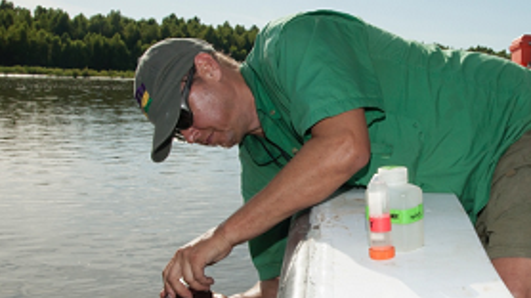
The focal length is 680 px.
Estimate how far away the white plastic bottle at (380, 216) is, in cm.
156.6
